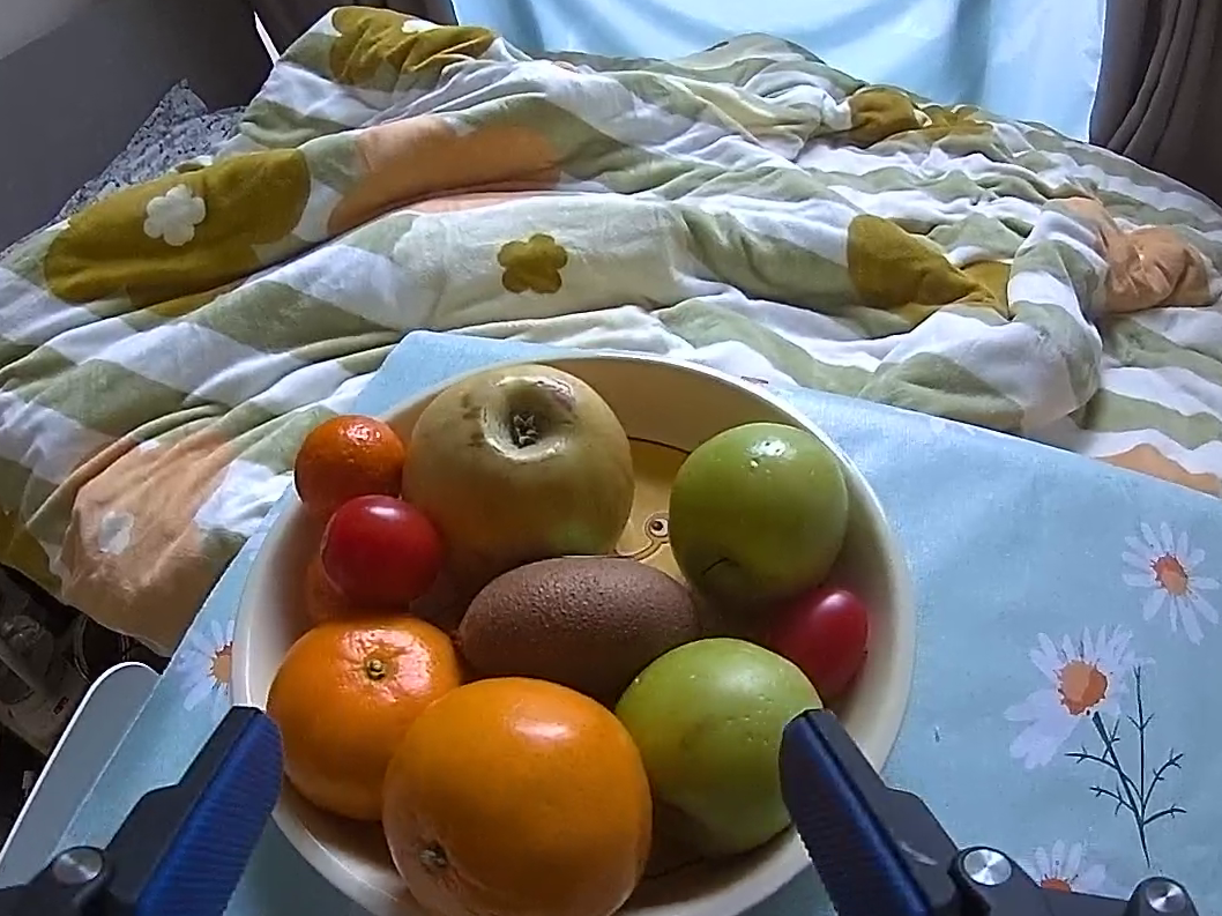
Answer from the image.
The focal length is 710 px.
[request] If the small red fruit near x=379, y=548 gets towed away from the middle of the image, which side goes last, left or right?
[reply] right
[request] If the robot kept only the right half of the image, would the small red fruit near x=379, y=548 still be visible?
[reply] no
[request] Adding atmospheric haze in post, where far objects fade toward gray, which of the orange near x=513, y=792 or the small red fruit near x=379, y=548 would keep more of its original color?
[reply] the orange
